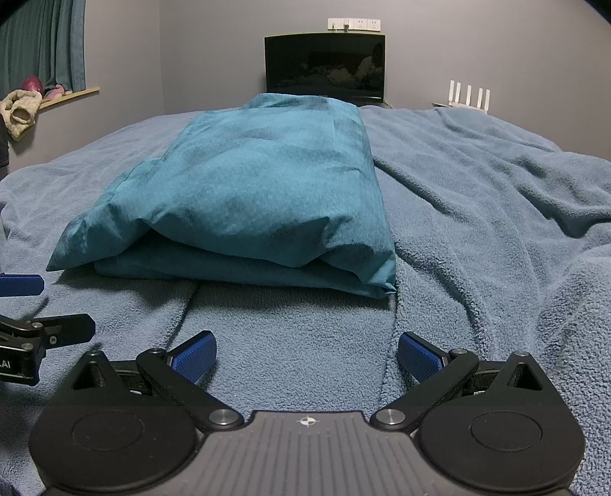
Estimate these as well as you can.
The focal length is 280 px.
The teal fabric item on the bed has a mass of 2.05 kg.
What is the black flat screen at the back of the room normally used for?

It is normally used for displaying video or other images.

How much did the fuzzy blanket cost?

The photo can't tell us what the blanket cost.

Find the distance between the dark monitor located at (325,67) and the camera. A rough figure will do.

1.5m.

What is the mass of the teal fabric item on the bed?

Its mass is 2.05 kg.

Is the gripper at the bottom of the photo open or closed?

The gripper is open.

